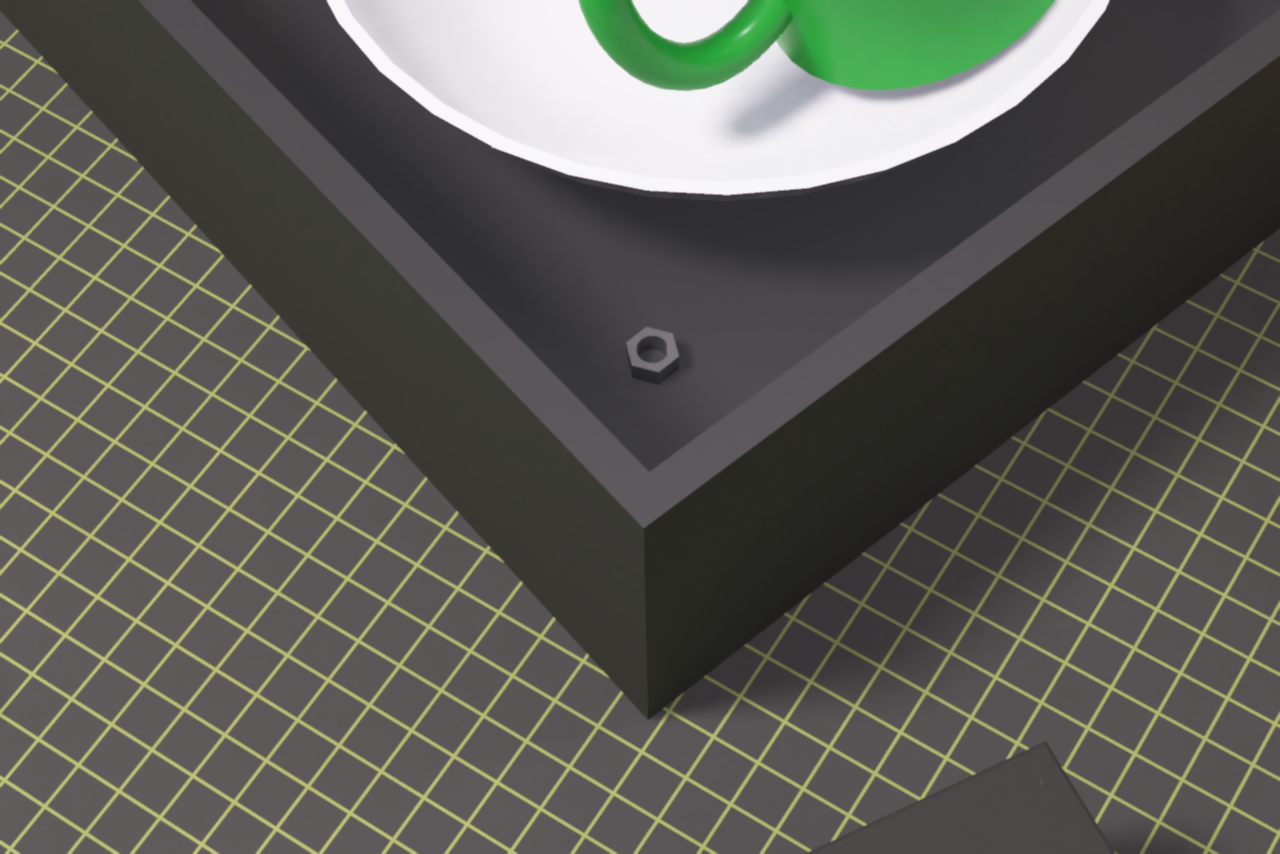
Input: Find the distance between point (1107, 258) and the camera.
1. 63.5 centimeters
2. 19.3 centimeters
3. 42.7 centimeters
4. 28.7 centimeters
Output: 3
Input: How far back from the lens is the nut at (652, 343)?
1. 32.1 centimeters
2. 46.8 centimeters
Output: 2
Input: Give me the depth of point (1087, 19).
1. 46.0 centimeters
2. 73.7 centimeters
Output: 1
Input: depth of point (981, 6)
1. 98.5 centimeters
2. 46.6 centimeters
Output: 2
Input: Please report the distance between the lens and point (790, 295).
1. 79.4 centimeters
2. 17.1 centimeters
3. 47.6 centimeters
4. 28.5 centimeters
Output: 3
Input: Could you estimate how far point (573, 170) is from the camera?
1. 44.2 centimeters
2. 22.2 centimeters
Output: 1
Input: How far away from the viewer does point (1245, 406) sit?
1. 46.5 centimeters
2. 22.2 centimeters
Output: 1
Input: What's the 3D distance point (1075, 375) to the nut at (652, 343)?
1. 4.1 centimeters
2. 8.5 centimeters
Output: 2
